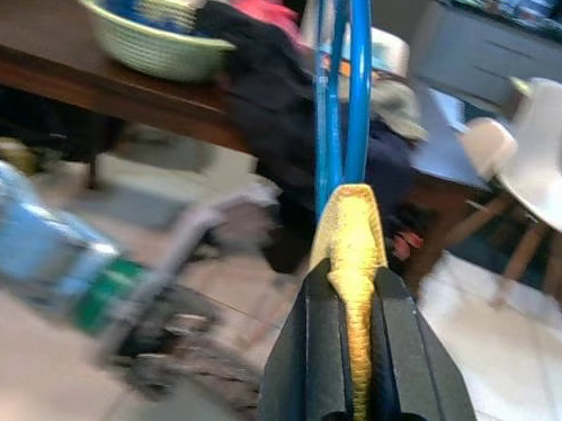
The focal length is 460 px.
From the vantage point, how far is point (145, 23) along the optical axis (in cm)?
80.6

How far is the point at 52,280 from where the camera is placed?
0.272 m

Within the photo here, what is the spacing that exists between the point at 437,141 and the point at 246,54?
41.1cm

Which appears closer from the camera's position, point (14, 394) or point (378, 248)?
point (378, 248)

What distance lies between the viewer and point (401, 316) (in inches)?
3.09

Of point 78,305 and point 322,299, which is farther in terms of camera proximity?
point 78,305

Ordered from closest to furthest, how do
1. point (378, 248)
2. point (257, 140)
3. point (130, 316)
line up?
point (378, 248), point (130, 316), point (257, 140)

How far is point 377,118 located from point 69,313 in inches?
24.23

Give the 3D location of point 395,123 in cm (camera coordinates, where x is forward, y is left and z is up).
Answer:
(78.4, -20.1, 15.3)

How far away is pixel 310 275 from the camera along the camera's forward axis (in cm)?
9.1

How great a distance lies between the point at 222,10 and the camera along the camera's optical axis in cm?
77.6

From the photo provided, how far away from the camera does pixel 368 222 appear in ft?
0.340

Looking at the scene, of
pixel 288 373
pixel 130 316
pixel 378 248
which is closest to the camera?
pixel 288 373

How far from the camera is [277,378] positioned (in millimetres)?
70

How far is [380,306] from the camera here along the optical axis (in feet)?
0.266

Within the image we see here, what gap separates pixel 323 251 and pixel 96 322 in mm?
213

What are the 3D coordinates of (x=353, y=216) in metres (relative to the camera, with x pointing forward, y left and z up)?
(0.103, -0.017, -0.001)

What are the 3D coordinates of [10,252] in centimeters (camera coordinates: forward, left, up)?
(27.4, 15.8, -2.5)

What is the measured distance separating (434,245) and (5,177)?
716 millimetres

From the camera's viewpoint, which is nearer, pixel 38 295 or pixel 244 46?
pixel 38 295

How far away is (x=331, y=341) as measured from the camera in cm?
7.3

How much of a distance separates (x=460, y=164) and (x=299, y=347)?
2.685 feet
